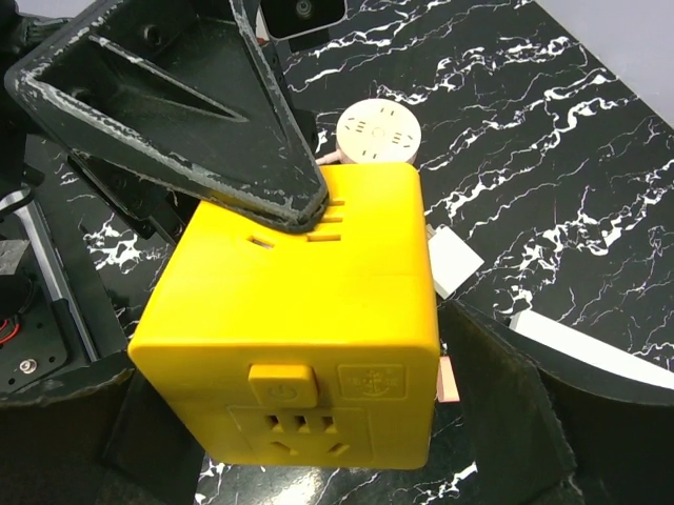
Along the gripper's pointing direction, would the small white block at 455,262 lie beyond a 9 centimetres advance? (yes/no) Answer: Yes
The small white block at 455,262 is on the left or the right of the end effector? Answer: Pretty sure it's right.
